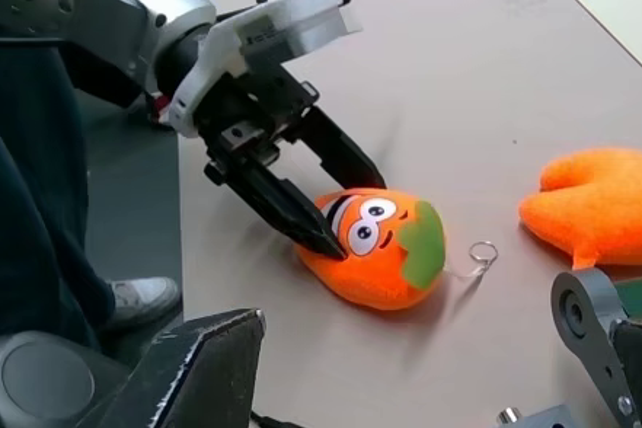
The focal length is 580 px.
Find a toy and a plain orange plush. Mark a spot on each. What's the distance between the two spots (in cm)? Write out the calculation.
Toy: at (389, 230), depth ≈ 28.8 cm
Plain orange plush: at (609, 205), depth ≈ 31.3 cm
Offset in the image plane ≈ 12.0 cm
Depth offset = 31.3 − 28.8 = 2.5 cm
Straight-line distance = √(offset in the image plane² + depth offset²) = √(12.0² + 2.5²) = 12.3 cm
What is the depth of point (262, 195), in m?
0.294
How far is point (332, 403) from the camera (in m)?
0.273
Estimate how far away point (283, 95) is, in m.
0.306
